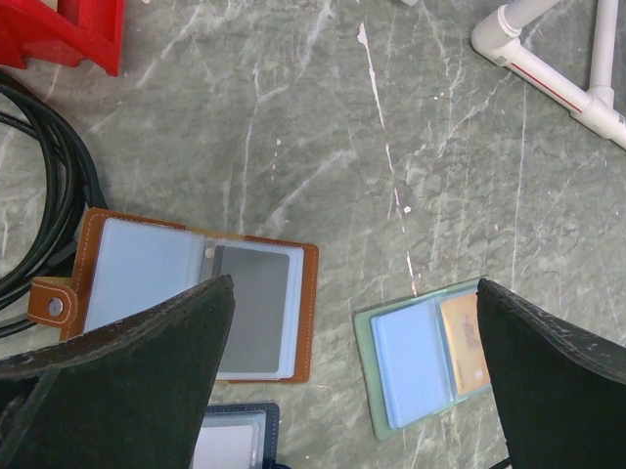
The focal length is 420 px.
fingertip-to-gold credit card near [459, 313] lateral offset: right 3.4 in
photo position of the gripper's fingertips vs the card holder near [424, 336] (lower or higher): higher
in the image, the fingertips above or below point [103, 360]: above
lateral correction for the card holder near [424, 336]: right 2.1 in
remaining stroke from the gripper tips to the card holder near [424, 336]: 3.3 in
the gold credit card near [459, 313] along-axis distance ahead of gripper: 4.4 in
